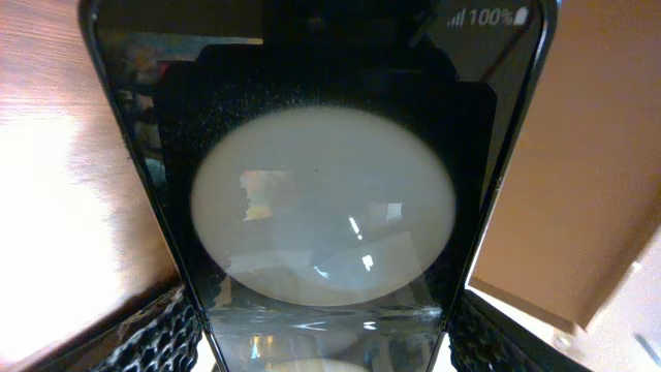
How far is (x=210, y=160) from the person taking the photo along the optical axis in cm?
7.0

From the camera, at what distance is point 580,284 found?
2.695 feet

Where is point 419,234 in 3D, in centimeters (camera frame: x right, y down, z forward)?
(2.1, 1.1, 8.1)

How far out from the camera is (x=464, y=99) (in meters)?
0.064

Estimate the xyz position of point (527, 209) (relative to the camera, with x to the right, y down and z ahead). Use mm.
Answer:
(482, 55, 821)

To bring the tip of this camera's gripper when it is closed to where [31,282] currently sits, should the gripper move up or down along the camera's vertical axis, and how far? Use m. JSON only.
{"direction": "down", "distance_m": 0.045}

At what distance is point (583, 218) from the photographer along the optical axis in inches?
30.89

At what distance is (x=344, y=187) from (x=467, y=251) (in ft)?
0.115

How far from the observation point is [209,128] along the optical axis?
0.218 feet

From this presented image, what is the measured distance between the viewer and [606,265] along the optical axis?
0.792 m

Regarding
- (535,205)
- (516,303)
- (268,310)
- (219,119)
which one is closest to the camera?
(219,119)

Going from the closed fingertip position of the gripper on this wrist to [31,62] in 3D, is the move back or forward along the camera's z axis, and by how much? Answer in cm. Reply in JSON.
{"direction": "forward", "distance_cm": 12.3}

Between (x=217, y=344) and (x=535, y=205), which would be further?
(x=535, y=205)

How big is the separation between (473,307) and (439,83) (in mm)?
57

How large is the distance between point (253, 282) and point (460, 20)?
2.92 inches

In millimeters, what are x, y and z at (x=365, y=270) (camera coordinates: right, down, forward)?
(9, 21, 86)

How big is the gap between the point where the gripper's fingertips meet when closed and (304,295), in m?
0.010

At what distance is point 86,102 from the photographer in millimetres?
260

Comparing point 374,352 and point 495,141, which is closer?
point 495,141

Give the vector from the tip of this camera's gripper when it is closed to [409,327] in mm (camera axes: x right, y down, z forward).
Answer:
(23, 7, 1)

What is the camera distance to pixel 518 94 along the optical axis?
0.064 m

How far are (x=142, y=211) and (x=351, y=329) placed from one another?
0.337 m

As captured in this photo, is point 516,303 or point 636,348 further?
point 636,348

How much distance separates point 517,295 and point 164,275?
856 mm

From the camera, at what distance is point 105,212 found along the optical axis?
0.316 metres

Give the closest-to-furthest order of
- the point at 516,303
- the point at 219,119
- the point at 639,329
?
the point at 219,119 → the point at 516,303 → the point at 639,329

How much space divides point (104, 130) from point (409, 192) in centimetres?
30.1
